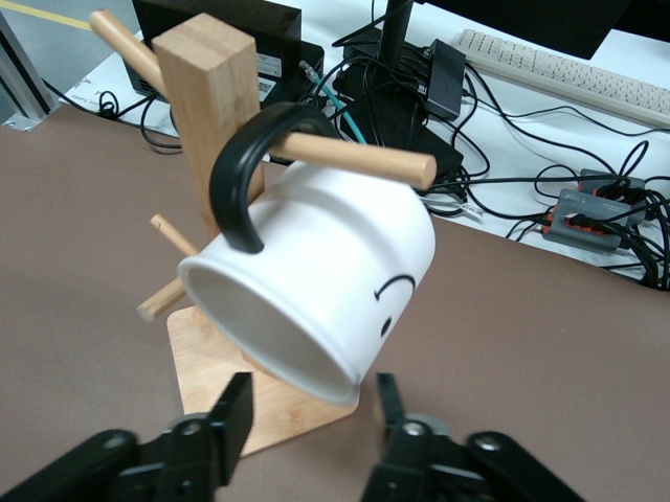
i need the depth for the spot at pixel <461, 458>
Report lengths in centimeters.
11.0 cm
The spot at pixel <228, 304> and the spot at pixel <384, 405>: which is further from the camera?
The spot at pixel <228, 304>
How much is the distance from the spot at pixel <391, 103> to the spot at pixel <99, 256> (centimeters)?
45.6 cm
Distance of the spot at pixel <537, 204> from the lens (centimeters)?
58.6 cm
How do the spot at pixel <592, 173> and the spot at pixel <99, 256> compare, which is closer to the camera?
The spot at pixel <99, 256>
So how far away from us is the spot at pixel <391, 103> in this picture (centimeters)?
62.4 cm
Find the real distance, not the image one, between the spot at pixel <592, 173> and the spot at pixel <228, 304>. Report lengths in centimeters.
58.4 cm
